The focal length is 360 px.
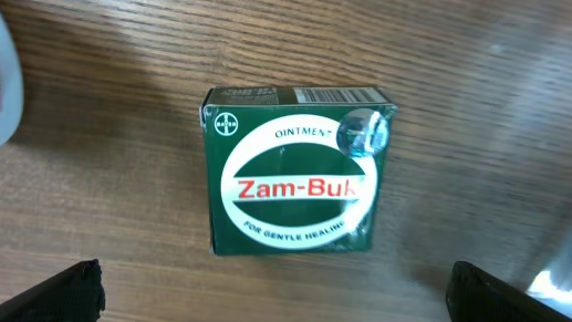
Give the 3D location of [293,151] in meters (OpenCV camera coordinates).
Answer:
(0.003, -0.003, 0.124)

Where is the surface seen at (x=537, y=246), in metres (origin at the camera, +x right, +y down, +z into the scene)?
(0.126, 0.043, 0.183)

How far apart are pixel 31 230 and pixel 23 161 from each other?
0.04m

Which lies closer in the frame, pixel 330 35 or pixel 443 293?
pixel 330 35

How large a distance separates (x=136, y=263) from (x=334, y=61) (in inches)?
5.22

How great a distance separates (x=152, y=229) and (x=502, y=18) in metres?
0.17

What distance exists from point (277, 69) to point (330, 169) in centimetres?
4.4

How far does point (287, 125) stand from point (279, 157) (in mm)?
12

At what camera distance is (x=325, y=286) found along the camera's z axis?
187 mm

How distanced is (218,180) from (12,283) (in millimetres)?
135

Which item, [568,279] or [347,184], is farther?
[568,279]

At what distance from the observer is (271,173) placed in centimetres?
12.7

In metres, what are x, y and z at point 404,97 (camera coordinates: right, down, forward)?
(0.048, -0.026, 0.146)

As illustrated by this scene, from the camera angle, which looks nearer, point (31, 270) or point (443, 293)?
point (31, 270)

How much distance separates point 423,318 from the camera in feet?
0.66

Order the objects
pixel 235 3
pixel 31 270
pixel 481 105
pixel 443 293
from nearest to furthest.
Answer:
pixel 235 3, pixel 481 105, pixel 31 270, pixel 443 293

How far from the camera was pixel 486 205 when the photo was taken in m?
0.17

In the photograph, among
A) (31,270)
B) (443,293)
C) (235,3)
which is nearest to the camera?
(235,3)

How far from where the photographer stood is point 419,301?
0.20 meters

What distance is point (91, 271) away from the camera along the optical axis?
3.55 inches

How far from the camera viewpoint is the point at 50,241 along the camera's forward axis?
16.7 centimetres

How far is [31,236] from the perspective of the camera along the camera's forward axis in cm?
16.5

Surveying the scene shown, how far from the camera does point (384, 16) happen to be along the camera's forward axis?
133 mm
